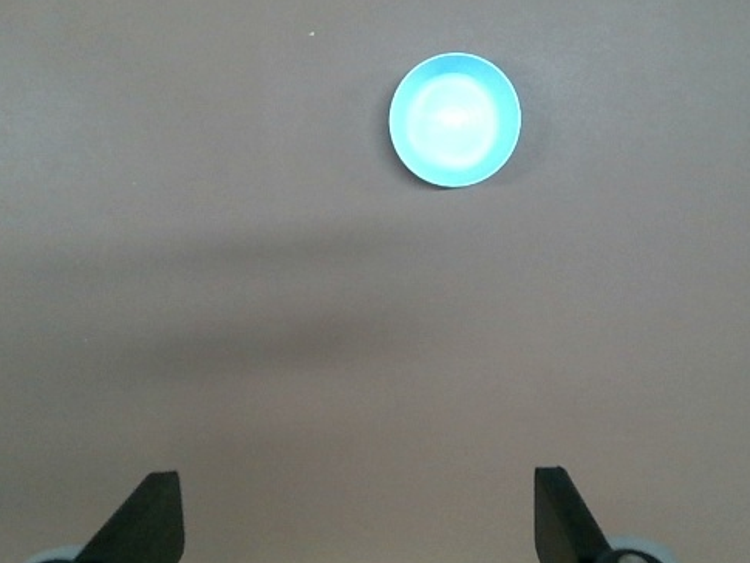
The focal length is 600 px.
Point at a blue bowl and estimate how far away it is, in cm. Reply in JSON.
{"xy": [458, 119], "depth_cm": 58.4}
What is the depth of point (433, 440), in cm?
65.1
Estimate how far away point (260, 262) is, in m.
0.62
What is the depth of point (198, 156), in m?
0.60
